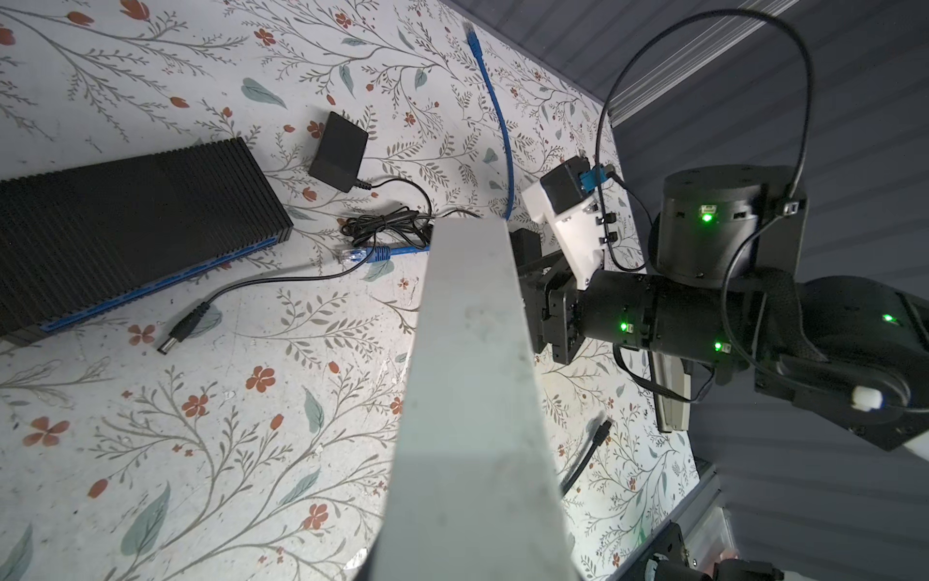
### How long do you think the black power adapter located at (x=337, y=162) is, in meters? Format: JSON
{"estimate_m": 0.054}

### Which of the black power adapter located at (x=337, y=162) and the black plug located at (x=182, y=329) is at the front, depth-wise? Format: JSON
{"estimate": "black plug"}

